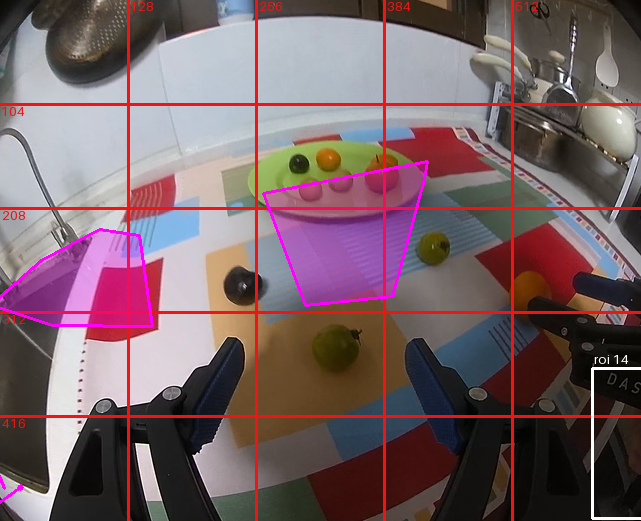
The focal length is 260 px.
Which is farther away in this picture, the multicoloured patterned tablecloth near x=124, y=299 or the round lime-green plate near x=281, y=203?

round lime-green plate

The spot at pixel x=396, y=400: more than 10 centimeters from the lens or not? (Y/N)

Y

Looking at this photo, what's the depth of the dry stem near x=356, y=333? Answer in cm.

15.2

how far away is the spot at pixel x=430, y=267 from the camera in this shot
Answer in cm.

21.3

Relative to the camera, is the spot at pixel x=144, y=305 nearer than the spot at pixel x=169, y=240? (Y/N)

Y

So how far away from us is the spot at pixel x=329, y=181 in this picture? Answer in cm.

29.3

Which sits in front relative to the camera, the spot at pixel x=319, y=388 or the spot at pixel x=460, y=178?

spot at pixel x=319, y=388

